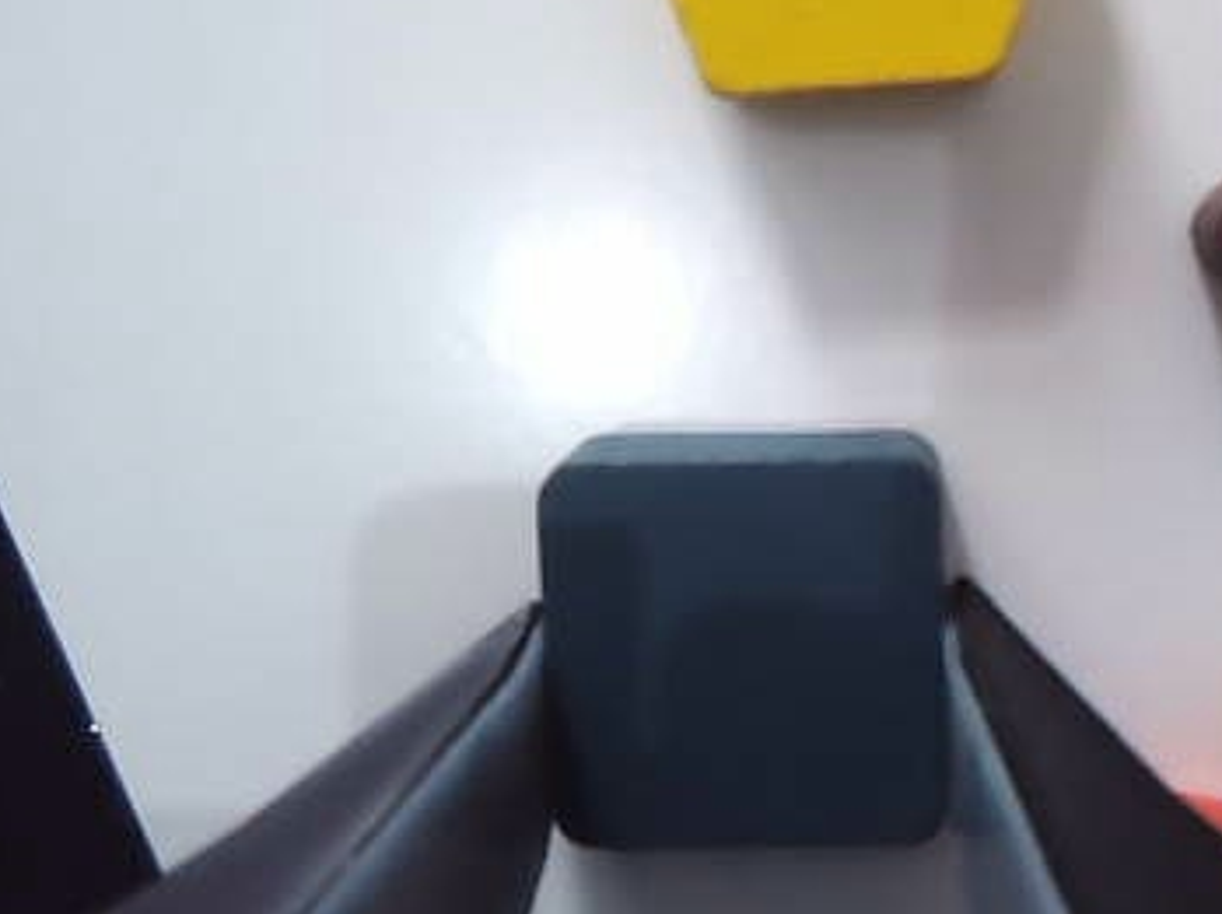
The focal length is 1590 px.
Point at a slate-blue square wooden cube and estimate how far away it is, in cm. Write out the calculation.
Location: (740, 579)
Edges: (549, 643), (941, 636)
Size in pixels = sqrt((941 - 549)^2 + (643 - 636)^2) = 392 px
Physical size: about 3.1 cm
Depth = focal length * physical size / size in pixels = 1590 * 3.1 / 392 = 12.6 cm
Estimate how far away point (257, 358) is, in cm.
14.4
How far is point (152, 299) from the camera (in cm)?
14.4
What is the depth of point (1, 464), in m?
0.15
